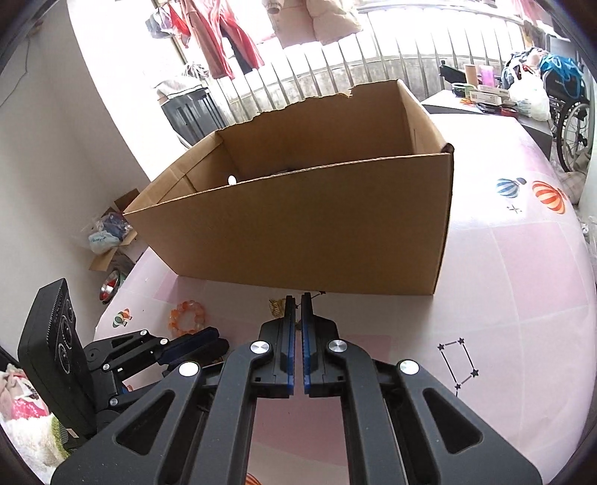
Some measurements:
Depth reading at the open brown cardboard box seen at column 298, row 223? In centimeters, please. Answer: I'd say 12.7 cm.
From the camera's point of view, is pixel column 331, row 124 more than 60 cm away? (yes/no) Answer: no
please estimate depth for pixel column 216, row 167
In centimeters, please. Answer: I'd say 33.9 cm.
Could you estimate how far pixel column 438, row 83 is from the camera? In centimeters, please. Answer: Roughly 116.9 cm from the viewpoint.
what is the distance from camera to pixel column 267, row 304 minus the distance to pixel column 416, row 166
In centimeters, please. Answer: About 11.9 cm further away.
